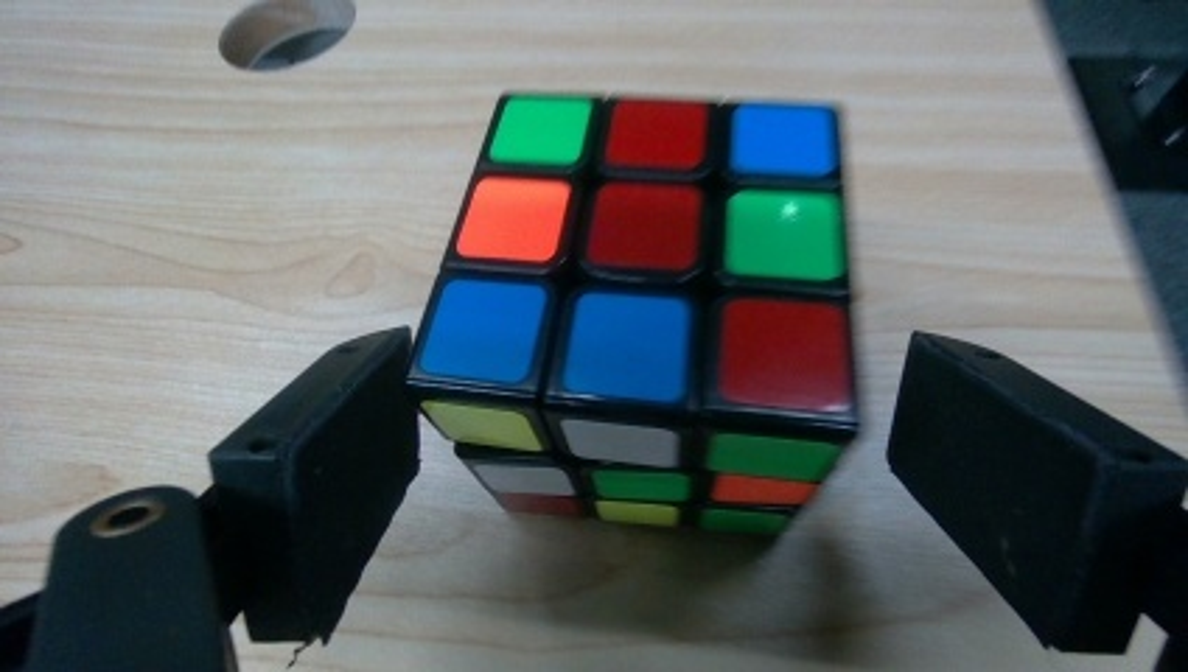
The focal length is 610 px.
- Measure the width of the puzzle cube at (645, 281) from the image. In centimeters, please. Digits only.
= 5.1
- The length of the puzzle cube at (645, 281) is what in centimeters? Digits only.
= 7.4
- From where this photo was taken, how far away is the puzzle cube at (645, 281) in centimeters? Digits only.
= 7.7
